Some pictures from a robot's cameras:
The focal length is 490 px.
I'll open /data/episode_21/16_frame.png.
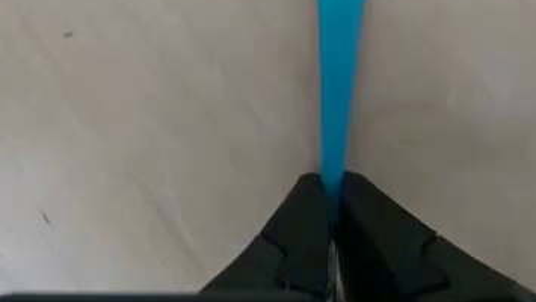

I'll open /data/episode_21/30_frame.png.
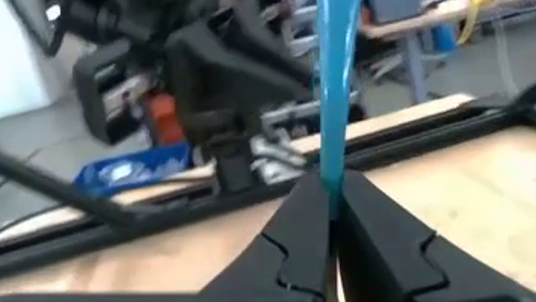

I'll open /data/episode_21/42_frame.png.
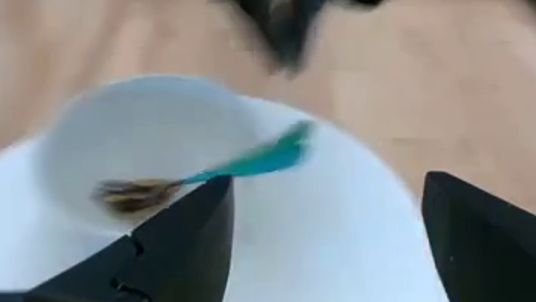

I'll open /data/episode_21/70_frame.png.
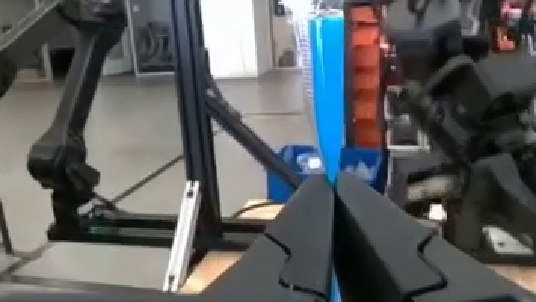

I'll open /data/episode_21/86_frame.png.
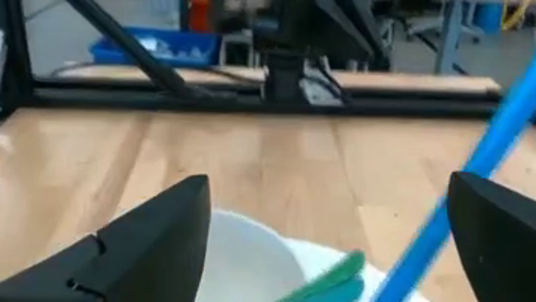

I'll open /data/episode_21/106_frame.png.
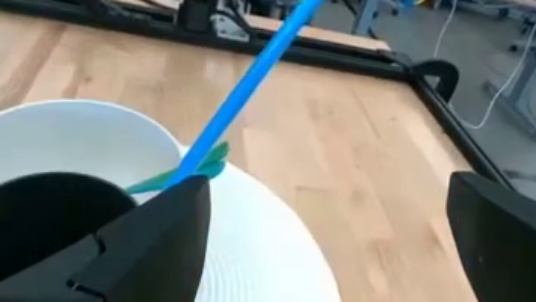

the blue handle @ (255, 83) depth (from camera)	18.8 centimetres
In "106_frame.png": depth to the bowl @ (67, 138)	39.2 centimetres
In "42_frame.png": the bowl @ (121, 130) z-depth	36.7 centimetres
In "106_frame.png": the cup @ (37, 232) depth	24.7 centimetres
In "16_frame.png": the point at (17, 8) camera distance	10.9 centimetres
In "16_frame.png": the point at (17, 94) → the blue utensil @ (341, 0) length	7.8 centimetres
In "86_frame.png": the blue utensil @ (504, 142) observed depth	10.7 centimetres
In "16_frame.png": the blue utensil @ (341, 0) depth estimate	9.4 centimetres
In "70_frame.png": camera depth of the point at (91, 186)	77.5 centimetres
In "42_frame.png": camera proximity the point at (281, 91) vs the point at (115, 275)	the point at (115, 275)
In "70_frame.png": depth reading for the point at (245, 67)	525.3 centimetres
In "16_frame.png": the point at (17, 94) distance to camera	11.5 centimetres
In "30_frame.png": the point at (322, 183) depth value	9.8 centimetres
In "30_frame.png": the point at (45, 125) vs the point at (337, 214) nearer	the point at (337, 214)
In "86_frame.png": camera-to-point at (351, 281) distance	26.3 centimetres
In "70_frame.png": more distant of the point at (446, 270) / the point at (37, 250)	the point at (37, 250)
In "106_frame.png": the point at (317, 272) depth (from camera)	40.1 centimetres
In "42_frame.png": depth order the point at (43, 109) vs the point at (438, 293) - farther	the point at (43, 109)
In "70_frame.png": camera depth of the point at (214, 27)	522.0 centimetres
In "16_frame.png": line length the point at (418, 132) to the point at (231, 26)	4.6 centimetres
